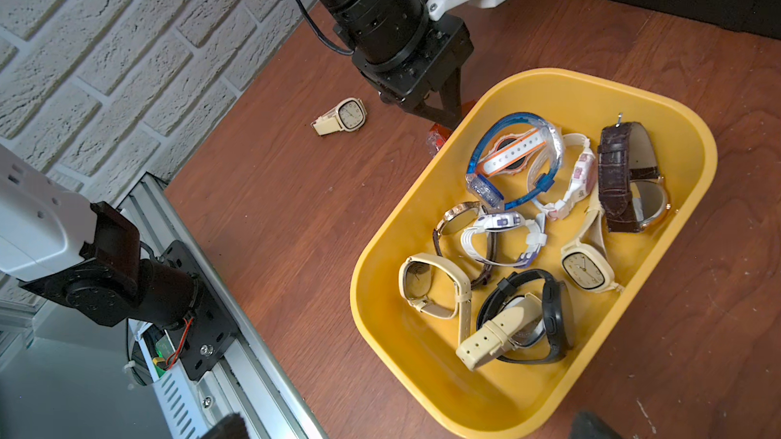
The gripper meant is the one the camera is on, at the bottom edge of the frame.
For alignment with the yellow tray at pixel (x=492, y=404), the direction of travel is right.
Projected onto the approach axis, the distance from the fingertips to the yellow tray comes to 11 cm.
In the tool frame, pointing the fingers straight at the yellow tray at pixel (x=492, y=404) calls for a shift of 6 cm right and 12 cm down.
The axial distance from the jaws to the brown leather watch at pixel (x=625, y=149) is 15 cm.
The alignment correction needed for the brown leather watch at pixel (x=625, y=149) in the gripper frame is 14 cm right and 5 cm up.
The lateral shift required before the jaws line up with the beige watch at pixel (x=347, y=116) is 9 cm left.
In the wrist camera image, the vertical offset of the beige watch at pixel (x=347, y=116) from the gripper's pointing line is 4 cm up.
